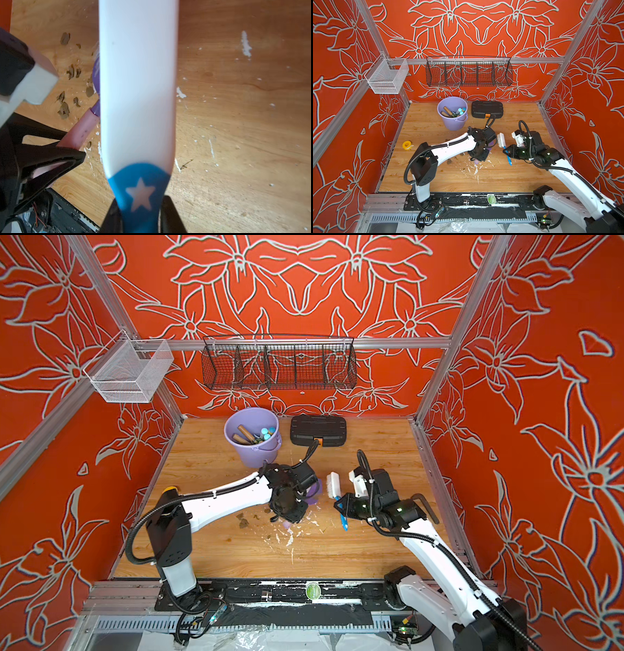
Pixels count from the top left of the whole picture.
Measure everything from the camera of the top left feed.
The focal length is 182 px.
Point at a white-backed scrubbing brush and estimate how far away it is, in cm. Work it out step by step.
Position in the image: (138, 57)
Edge pixels: (101, 111), (175, 111)
Apparent span = 175 − 101 = 74 px
Physical span ≈ 2.7 cm
Depth = focal length × physical span ÷ apparent span = 182 × 2.7 ÷ 74 = 6.6 cm
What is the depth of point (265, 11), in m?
0.189
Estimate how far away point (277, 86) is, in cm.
18.1
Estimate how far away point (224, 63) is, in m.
0.211
